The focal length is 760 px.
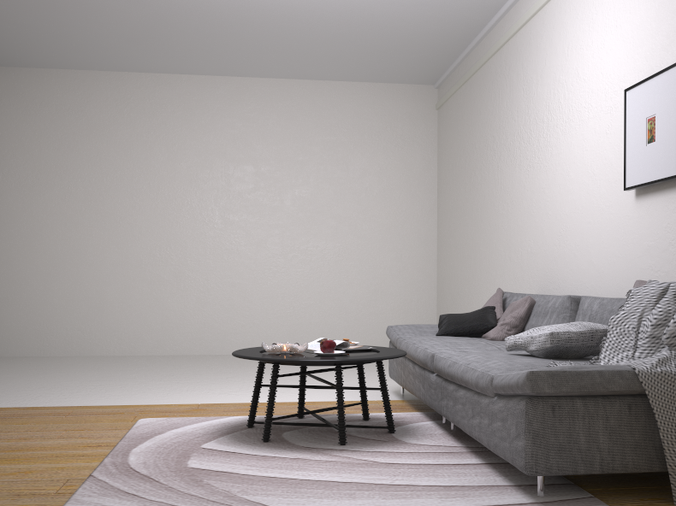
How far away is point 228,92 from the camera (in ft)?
29.2

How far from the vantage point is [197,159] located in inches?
347

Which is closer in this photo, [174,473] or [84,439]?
[174,473]

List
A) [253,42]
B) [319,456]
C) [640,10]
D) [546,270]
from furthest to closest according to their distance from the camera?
[253,42], [546,270], [640,10], [319,456]

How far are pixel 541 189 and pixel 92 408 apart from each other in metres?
3.54

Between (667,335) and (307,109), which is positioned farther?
(307,109)

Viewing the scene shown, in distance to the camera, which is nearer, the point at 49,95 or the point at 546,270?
the point at 546,270

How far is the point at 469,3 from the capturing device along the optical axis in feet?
21.3

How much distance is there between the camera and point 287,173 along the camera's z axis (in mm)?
8917

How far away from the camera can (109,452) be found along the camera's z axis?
3.62 meters

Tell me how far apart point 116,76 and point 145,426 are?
5.59m

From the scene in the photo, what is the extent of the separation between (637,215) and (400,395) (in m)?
2.19

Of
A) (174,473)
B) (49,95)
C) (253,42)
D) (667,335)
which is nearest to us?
(667,335)

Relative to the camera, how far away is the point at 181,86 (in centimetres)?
884

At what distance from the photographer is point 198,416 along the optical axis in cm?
460

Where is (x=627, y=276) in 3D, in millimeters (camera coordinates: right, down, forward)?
(1680, 136, 4329)

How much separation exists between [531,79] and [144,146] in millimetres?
4662

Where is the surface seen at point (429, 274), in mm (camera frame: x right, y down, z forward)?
(1103, 262, 9046)

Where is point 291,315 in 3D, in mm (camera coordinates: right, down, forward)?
(-543, 736, 8859)

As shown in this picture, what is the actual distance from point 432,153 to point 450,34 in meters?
2.02

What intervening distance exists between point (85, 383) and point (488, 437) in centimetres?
411

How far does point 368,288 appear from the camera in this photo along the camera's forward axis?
8.96 metres

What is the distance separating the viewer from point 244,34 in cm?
741
